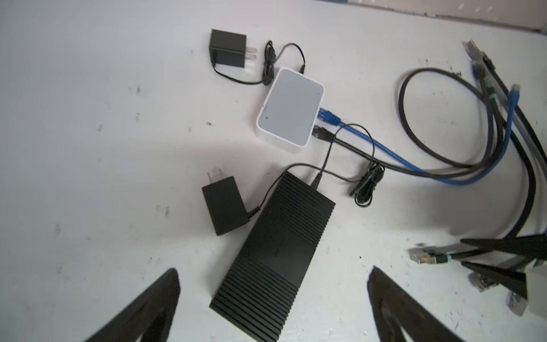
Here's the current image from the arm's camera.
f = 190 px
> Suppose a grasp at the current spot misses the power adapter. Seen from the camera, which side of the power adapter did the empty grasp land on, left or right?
right
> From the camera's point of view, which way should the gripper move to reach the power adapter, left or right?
left
